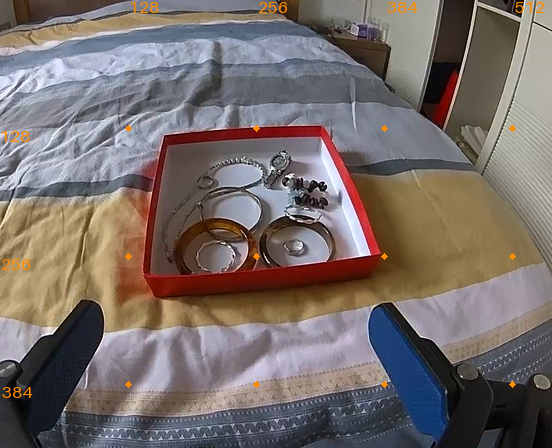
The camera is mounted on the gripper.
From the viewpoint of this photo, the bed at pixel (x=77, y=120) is 46 centimetres away.
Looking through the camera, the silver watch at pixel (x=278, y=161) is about 38 centimetres away.
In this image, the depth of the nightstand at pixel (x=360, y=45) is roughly 153 centimetres.
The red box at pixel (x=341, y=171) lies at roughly 35 centimetres from the camera.
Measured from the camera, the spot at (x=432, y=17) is 112 centimetres away.
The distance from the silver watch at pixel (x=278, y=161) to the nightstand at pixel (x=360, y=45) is 157 centimetres.
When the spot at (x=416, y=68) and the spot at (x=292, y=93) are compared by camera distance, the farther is the spot at (x=416, y=68).
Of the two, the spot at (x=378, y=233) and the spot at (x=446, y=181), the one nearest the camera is the spot at (x=378, y=233).
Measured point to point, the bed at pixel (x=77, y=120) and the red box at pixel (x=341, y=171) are 46 centimetres apart.
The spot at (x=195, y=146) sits 38 centimetres from the camera.
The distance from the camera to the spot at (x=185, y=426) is 18 centimetres.
